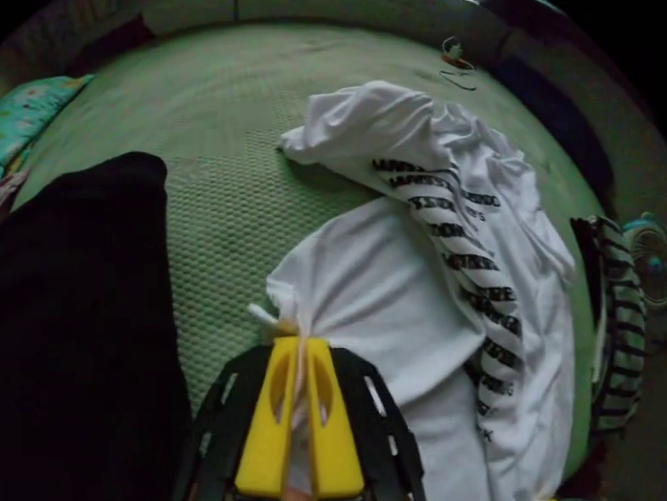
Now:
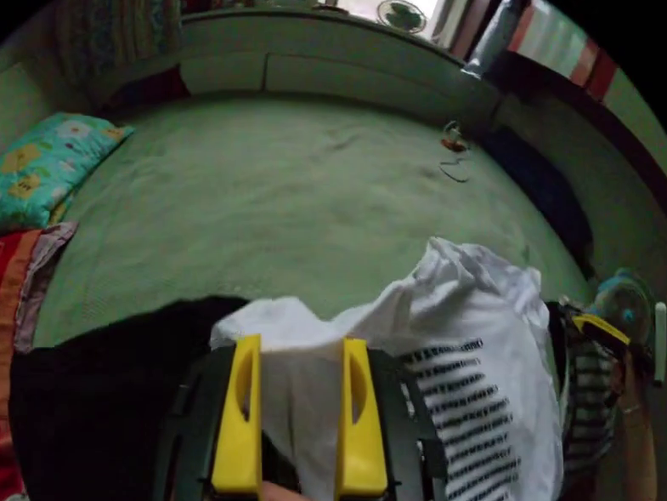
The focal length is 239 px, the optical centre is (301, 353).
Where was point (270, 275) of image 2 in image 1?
[210, 151]
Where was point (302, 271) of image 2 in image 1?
[253, 142]
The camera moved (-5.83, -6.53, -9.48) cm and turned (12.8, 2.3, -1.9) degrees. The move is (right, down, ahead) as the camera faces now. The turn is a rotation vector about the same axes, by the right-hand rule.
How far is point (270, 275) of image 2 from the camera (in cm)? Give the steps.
Match in image 1: (210, 151)
Lens distortion: too large to triangulate
Estimated depth ≈ 33.4 cm
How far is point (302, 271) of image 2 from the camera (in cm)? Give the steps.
Match in image 1: (253, 142)
Lens distortion: too large to triangulate
Estimated depth ≈ 34.2 cm
